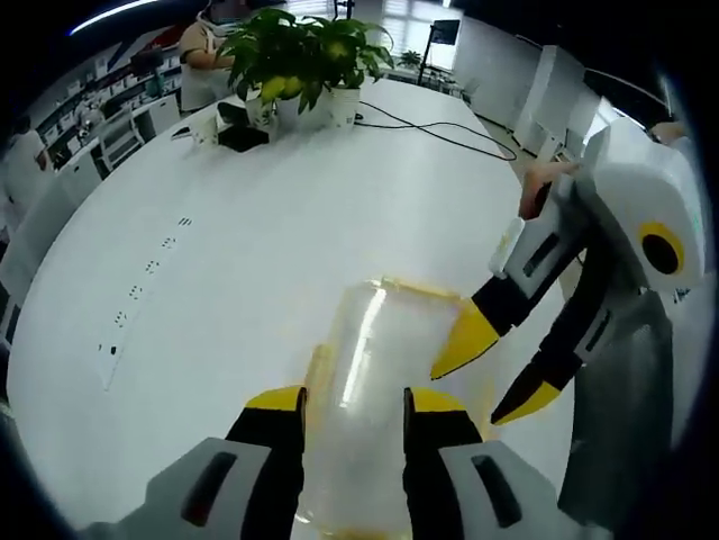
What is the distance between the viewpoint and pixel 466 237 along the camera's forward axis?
313 millimetres

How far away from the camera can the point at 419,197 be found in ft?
1.152

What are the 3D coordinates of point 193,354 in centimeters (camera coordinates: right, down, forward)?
(-15.8, 7.4, 18.4)

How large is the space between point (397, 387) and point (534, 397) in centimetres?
12.0

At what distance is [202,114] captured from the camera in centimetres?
61.1

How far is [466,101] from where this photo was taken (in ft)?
8.682

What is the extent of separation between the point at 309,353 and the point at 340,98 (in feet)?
1.605

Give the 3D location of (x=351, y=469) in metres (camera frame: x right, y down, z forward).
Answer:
(-0.004, 0.155, 0.148)

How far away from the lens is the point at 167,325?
7.66 inches

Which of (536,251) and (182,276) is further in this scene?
(182,276)

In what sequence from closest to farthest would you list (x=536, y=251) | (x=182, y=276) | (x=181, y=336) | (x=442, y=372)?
(x=536, y=251) < (x=442, y=372) < (x=181, y=336) < (x=182, y=276)

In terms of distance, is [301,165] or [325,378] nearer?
[325,378]

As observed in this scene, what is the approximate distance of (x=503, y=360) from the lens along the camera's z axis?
0.214 m

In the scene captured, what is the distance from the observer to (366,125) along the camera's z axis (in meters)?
0.516

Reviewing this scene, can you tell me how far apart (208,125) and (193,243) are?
323mm

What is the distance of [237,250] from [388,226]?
7.56 inches

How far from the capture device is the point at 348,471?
5.79 inches
